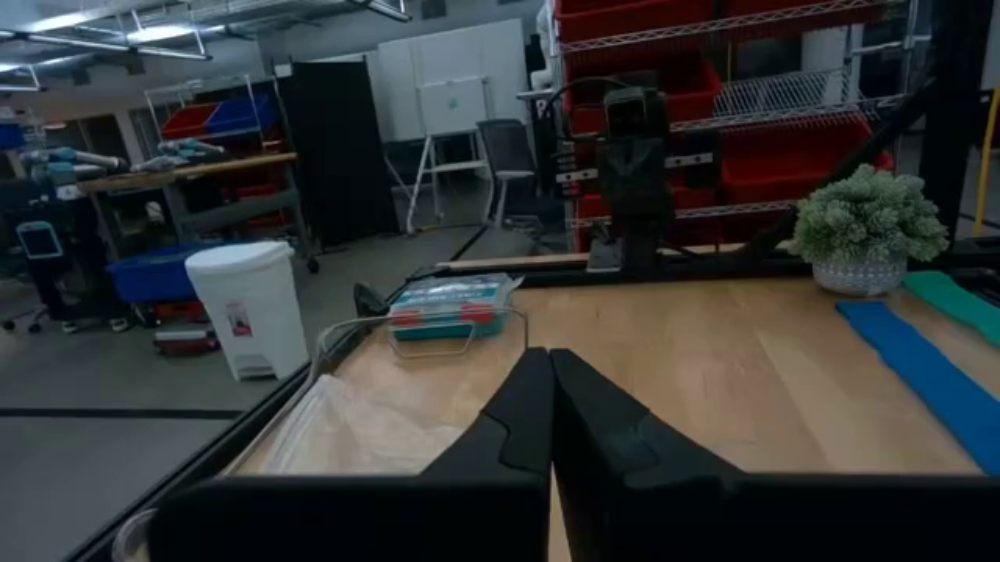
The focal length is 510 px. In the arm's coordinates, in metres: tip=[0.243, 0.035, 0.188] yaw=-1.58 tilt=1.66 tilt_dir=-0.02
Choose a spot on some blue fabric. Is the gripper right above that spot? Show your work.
Blue fabric: pixel (960, 403)
Spot straight below the gripper: below the picture
Error right in the picture ≈ 0.327 m
Error up in the picture ≈ 0.250 m
Picture right, in the arm's axes = (cos(yaw), sin(yaw)) = (cos(-1.58), sin(-1.58)) = (-0.009, -1.000)
Picture up, in the arm's axes = (-sin(yaw), cos(yaw)) = (1.000, -0.009)
Move = error right × picture right + error up × picture up = 0.327 × (-0.009, -1.000) + 0.250 × (1.000, -0.009) = (0.247, -0.329) m
New position = tip + move = (0.243, 0.035) + (0.247, -0.329) = (0.490, -0.294) m
Length of the move = √(0.247² + (-0.329)²) = 0.411 m
Lined up (within 0.02 m)? 0.411 ≥ 0.02, so no
